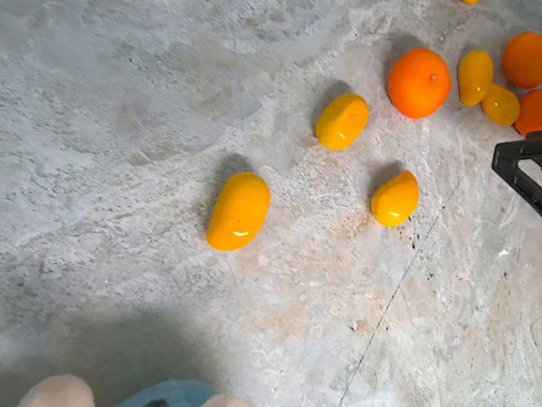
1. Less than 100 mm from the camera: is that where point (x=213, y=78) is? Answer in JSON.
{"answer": false}
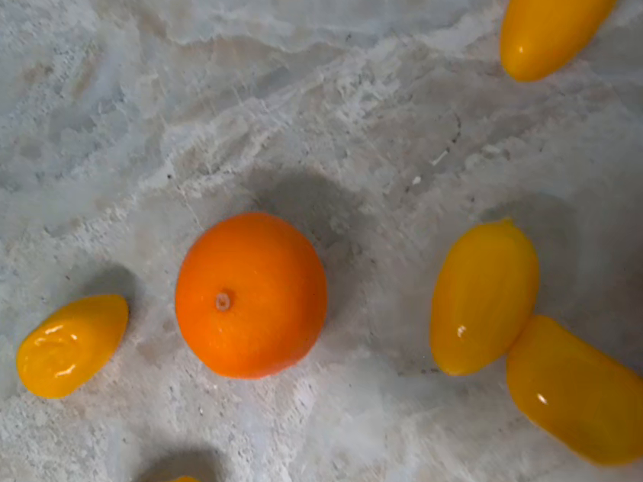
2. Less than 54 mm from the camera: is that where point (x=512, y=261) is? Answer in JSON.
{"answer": false}
